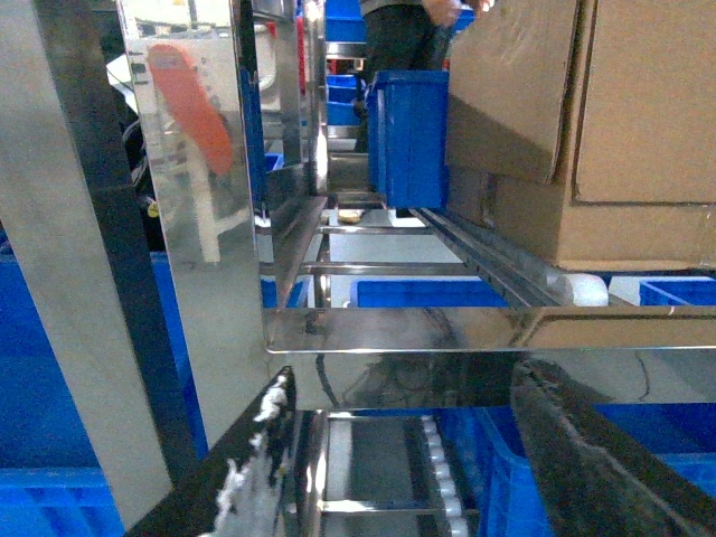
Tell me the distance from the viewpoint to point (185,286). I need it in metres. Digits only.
0.197
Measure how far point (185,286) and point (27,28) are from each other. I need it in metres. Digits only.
0.106
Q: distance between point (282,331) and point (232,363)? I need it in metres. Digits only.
0.027
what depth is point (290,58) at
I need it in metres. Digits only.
0.745
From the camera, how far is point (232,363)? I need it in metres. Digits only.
0.209
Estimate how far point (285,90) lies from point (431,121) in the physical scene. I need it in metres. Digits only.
0.332
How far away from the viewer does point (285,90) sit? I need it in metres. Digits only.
0.794
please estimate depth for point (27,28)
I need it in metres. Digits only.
0.152
